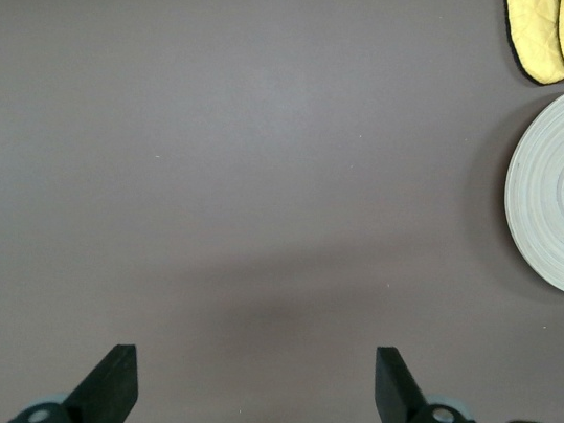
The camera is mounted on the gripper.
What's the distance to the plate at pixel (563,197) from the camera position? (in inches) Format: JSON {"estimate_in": 21.8}
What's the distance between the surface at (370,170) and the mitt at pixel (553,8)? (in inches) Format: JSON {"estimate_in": 12.4}
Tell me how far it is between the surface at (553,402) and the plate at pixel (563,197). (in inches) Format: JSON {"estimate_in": 11.9}
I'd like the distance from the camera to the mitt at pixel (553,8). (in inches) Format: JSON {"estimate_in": 20.5}
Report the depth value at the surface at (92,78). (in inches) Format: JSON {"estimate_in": 21.4}
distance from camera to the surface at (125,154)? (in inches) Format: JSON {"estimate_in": 21.9}
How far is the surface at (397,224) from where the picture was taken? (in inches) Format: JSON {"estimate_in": 22.3}
